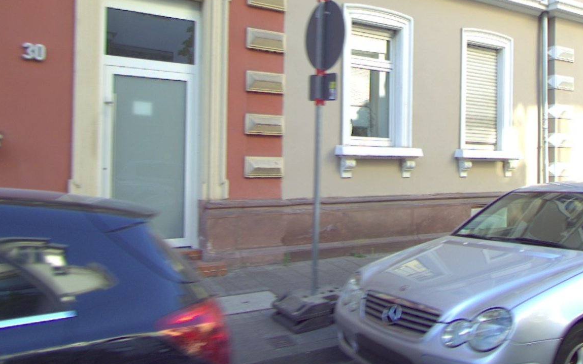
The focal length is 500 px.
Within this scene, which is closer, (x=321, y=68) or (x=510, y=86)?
(x=321, y=68)

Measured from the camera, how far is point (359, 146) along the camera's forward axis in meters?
7.14

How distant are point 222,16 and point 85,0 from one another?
1565mm

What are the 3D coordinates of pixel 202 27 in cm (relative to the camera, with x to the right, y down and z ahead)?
(-111, -184, 616)

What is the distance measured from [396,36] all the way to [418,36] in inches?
15.1

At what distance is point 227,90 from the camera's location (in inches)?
249

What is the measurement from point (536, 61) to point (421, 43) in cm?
296

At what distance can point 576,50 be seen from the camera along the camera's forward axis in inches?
373

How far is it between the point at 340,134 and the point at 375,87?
1.56 meters

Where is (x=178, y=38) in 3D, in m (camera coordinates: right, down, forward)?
(-1.90, -2.34, 8.41)

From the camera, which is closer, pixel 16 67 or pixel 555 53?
pixel 16 67

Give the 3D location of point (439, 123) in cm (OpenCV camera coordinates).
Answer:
(244, -92, 809)

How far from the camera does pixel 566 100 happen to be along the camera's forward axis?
30.7 feet

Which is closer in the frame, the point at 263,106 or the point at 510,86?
the point at 263,106

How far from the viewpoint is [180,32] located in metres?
8.22

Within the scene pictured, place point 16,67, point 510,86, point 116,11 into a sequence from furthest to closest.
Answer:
point 510,86, point 116,11, point 16,67

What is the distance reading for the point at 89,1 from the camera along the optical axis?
5556 mm

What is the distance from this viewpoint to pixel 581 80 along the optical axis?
9.61 metres

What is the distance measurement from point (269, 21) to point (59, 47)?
257 centimetres

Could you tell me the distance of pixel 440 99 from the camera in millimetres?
8075

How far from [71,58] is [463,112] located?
6.24m

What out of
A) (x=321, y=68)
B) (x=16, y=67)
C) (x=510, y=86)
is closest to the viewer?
(x=321, y=68)

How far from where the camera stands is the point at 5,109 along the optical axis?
5237 mm
